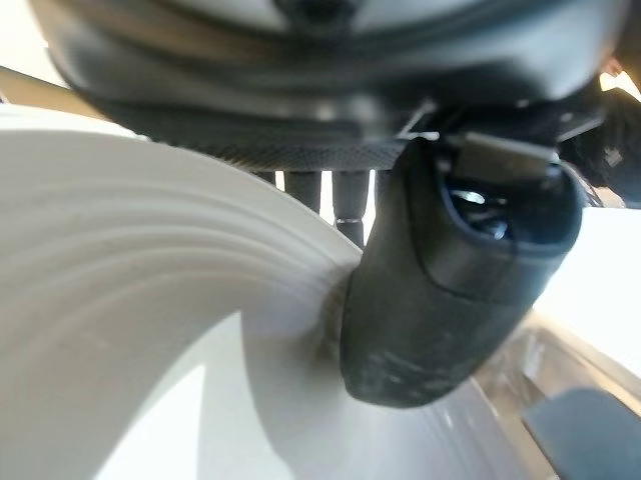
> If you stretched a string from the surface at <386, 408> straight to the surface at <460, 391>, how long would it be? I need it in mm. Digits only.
65
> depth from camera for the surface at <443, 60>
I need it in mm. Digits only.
48
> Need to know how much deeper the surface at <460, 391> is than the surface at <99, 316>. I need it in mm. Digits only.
74
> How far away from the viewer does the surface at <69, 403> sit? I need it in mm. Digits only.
46
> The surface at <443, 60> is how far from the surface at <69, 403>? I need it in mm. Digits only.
79
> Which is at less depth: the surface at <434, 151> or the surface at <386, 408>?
surface at <434, 151>
